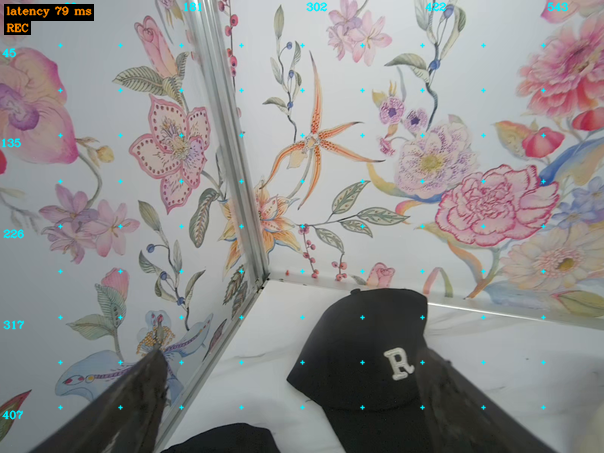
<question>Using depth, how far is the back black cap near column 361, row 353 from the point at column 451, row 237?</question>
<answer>10.4 in</answer>
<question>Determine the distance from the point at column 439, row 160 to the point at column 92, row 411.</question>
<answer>18.4 in</answer>
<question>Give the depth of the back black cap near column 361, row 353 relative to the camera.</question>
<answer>12.9 in</answer>
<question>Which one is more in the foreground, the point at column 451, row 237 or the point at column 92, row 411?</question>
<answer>The point at column 92, row 411</answer>
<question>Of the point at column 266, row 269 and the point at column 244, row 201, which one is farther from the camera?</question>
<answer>The point at column 266, row 269</answer>
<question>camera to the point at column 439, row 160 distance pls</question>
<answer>16.3 in</answer>
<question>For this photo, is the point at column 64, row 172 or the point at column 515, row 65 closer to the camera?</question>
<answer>The point at column 64, row 172</answer>
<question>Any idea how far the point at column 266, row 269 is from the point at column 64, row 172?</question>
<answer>16.7 in</answer>
